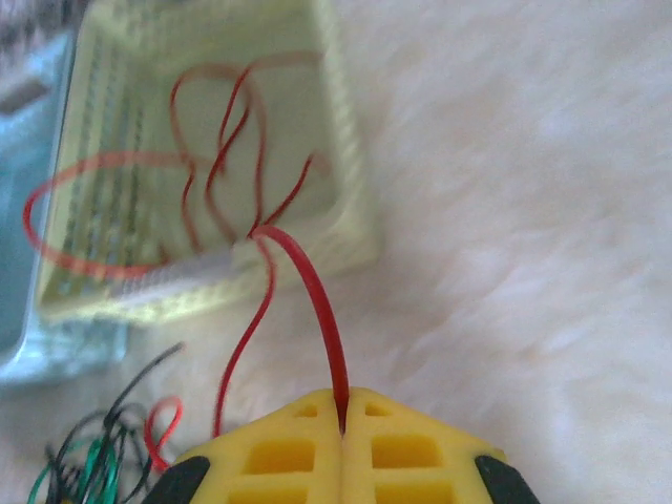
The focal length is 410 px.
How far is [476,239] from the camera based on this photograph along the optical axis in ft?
0.795

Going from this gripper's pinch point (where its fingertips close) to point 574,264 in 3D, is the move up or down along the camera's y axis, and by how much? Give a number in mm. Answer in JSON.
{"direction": "up", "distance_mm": 31}

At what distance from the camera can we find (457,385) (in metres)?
0.220

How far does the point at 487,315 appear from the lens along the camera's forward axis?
8.89 inches

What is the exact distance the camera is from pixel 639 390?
189mm

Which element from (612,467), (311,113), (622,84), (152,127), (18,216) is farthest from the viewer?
(18,216)

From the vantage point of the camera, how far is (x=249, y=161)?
0.332 meters

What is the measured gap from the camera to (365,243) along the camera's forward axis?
237 millimetres

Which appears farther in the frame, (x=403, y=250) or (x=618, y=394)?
(x=403, y=250)

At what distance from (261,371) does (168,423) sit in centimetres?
8.0

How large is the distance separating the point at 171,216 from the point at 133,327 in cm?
9.4

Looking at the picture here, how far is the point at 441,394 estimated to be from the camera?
22.1 cm

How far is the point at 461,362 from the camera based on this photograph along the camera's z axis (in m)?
0.223

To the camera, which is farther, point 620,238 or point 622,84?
point 622,84

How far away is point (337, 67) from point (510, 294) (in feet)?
0.512

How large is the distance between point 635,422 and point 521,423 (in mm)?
48

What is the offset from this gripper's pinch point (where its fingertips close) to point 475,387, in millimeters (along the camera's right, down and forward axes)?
(72, 34, 123)

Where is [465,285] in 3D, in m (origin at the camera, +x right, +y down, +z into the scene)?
(0.074, 0.016, 0.236)

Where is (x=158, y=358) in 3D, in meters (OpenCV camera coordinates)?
(-0.132, 0.076, 0.304)

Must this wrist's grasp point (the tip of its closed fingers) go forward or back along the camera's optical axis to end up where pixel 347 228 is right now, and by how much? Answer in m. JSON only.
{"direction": "forward", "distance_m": 0.105}

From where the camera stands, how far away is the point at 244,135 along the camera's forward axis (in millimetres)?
344

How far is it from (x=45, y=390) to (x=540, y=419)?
14.56 inches

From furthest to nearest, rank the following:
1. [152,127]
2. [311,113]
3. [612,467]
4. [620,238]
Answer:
[152,127] > [311,113] > [620,238] > [612,467]

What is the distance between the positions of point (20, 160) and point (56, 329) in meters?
0.314

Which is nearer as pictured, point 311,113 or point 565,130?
point 565,130

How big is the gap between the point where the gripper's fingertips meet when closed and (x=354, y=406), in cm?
1.4

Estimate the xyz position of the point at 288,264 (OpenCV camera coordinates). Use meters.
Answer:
(-0.028, 0.004, 0.242)
